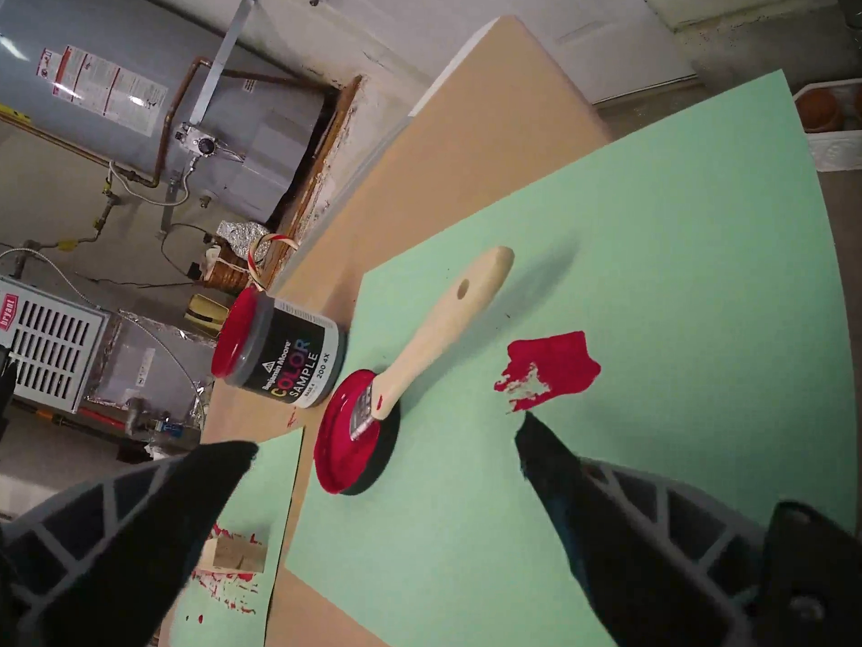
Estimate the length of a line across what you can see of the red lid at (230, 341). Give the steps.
Real size ≈ 6.7 cm
Opposite edges: (216, 376), (253, 288)
Size in the image = √((253 - 216)² + (376 - 288)²) = 95 px
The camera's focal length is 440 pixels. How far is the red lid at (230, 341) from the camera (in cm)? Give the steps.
Distance = focal length · real size / size in the image = 440 · 6.7 / 95 = 31.0 cm
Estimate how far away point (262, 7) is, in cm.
138.9
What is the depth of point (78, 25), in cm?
127.4
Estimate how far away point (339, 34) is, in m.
1.420
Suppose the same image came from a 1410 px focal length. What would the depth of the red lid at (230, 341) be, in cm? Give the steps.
Distance = focal length · real size / size in the image = 1410 · 6.7 / 95 = 99.4 cm
